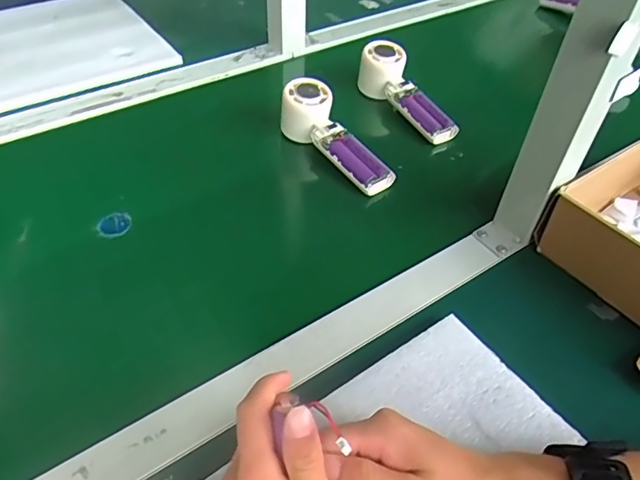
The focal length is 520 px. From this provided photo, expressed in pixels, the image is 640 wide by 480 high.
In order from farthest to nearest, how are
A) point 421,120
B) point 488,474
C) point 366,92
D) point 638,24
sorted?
point 366,92
point 421,120
point 638,24
point 488,474

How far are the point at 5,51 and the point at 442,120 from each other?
604 mm

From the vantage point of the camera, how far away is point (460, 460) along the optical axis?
297 millimetres

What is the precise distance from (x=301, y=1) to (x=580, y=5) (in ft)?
1.380

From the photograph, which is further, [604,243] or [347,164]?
[347,164]

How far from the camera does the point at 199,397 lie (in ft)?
1.273

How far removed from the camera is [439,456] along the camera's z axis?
290 mm

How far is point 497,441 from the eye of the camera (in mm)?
365

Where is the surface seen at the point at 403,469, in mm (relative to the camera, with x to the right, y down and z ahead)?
(46, 126, 286)

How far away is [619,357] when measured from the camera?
42.5 cm

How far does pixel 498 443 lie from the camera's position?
36.4 centimetres

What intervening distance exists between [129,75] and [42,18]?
0.735 feet

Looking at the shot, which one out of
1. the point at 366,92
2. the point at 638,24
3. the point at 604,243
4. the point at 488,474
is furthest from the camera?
the point at 366,92

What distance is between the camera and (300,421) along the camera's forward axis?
27.2 cm

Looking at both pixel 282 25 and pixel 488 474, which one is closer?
pixel 488 474

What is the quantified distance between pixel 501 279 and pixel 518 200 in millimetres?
77

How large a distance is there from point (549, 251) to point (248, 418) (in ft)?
1.113

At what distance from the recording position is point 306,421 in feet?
0.897

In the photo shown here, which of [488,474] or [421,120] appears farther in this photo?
[421,120]

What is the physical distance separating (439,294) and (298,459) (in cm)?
26.1

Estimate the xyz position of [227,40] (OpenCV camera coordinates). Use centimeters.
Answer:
(-14.2, -30.7, 80.2)

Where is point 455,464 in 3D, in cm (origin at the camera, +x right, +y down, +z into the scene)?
(7.6, 12.5, 29.1)

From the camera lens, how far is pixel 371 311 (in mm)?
457
